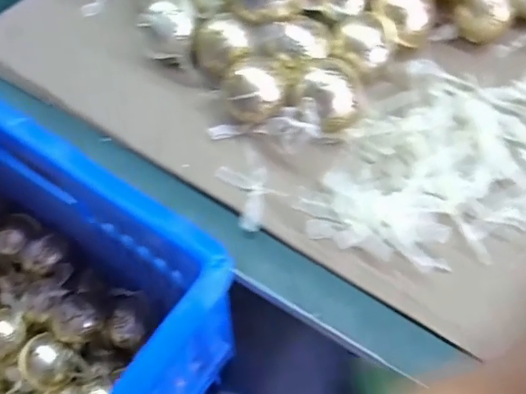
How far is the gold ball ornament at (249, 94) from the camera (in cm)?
41.8
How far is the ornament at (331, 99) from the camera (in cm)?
41.2
